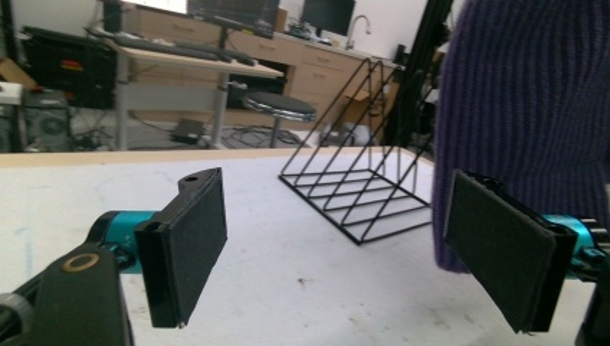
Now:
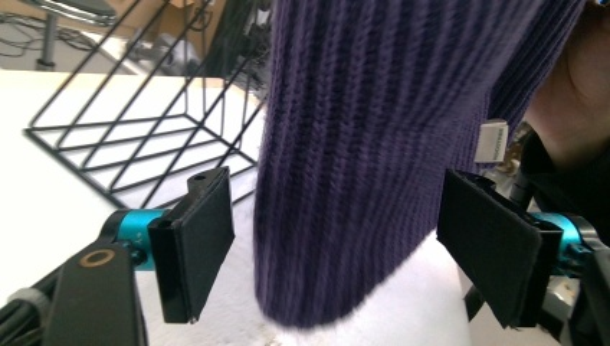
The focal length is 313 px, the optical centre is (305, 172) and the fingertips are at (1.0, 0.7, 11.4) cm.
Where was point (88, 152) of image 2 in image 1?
[310, 188]
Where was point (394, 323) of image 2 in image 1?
out of view
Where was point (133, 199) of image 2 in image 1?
[337, 217]
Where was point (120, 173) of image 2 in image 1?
[327, 201]
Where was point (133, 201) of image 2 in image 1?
[337, 217]
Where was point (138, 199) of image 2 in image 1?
[340, 217]
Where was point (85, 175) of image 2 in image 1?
[310, 200]
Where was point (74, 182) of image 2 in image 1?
[304, 204]
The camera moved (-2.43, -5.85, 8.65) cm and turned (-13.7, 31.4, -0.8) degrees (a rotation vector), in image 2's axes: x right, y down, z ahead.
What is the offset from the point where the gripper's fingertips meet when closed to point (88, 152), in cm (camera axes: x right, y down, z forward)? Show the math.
Match in image 1: (310, 188)
Lens distortion: small
Corrected for the turn = (310, 188) rotated by (13.7, -31.4, 0.8) degrees = (118, 105)
Shift in y = 105 - 152 = -47 px
Pixels from centre = 105 - 172 = -67 px
Depth = (focal length · move down - pixels from centre · move ahead) / shift = (313 · (-5.85) - (-67) · 8.65) / (-47) = (-1831.05 - (-579.55)) / (-47) = -1251.5 / (-47) = 26.6 cm
Right of the camera ≈ -18.6 cm
Down from the camera ≈ -1.8 cm
Offset = (right, down, depth) - fingertips = (-18.6, -1.8, 26.6) - (1.0, 0.7, 11.4) = (-19.6, -2.5, 15.2) cm
If I closed now, would that point be between the fingertips? no
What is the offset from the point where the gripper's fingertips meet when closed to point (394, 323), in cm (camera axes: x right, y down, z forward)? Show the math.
Match in image 1: out of view, so can't triangulate
Depth ≈ 27.7 cm
Right of the camera = (x - centre x) · depth / focal length = (394 - 305) · 27.7 / 313 = 7.9 cm
Down from the camera = (y - centre y) · depth / focal length = (323 - 172) · 27.7 / 313 = 13.4 cm
Offset = (right, down, depth) - fingertips = (7.9, 13.4, 27.7) - (1.0, 0.7, 11.4) = (6.9, 12.7, 16.3) cm
If I closed now, would that point be between the fingertips? no
